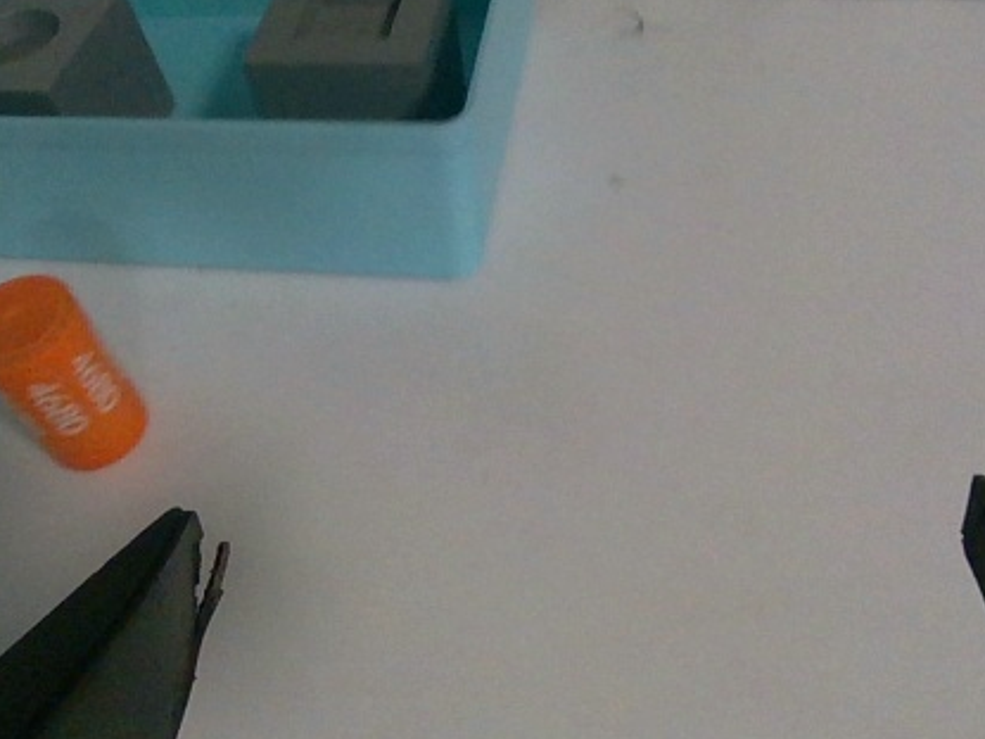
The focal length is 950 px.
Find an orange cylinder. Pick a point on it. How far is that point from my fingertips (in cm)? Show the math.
Where the fingertips would meet: at (543, 516), depth ≈ 10.0 cm
Orange cylinder: at (27, 338), depth ≈ 35.2 cm
Forward = object depth − fingertip depth = 35.2 − 10.0 = 25.2 cm
Right of the fingertips ≈ -17.3 cm
Down from the fingertips ≈ -0.9 cm
Distance = √(forward² + right² + down²) = √(25.2² + (-17.3)² + (-0.9)²) = 30.6 cm
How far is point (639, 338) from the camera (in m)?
0.430
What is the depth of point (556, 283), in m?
0.455
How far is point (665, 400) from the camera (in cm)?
40.9
